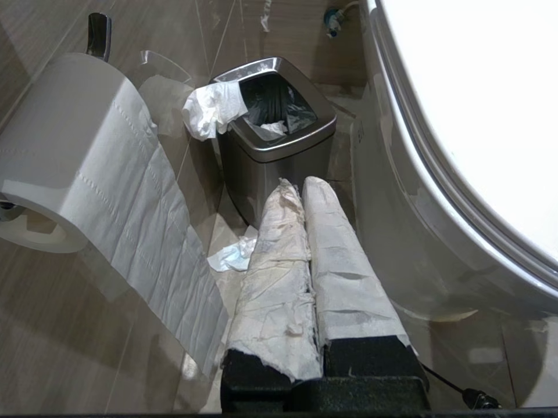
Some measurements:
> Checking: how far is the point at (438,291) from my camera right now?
Depth: 22.0 in.
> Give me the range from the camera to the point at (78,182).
About 7.3 in.
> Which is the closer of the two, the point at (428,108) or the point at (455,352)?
I'd say the point at (428,108).
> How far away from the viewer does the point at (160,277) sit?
It's about 11.9 in away.
